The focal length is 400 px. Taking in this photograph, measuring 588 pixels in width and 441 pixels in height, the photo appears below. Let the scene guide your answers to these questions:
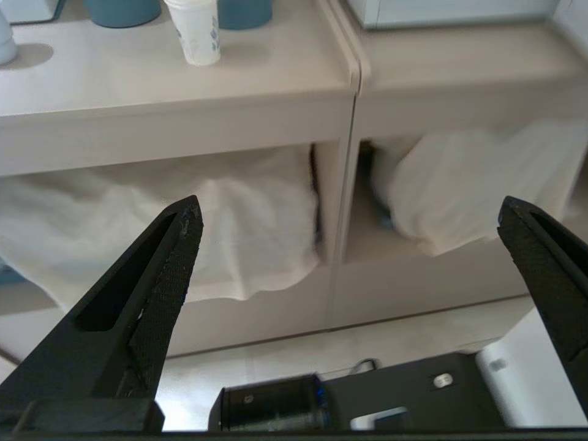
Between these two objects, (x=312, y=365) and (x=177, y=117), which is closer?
(x=177, y=117)

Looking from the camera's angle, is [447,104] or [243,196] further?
[243,196]

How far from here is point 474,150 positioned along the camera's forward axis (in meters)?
0.852

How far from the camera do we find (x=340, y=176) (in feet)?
2.372

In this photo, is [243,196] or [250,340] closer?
[243,196]

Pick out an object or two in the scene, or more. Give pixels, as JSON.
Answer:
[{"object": "black housing", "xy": [354, 399]}, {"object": "white body panel", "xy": [525, 386]}]

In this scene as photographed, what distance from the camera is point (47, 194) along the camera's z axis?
850 millimetres

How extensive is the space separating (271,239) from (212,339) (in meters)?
0.408

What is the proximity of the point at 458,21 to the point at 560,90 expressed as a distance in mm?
207

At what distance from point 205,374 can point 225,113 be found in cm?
88.3

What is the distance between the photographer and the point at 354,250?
97.8 cm

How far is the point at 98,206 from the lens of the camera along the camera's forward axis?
0.840 meters

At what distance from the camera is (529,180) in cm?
92.4

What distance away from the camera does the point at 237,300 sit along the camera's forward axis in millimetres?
990

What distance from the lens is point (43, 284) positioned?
2.830 ft

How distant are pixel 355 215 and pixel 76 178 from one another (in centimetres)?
64.6

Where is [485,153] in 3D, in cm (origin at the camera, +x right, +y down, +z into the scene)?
(42.9, -15.0, 86.1)

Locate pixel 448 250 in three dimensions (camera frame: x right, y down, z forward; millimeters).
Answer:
(383, 73, 960)
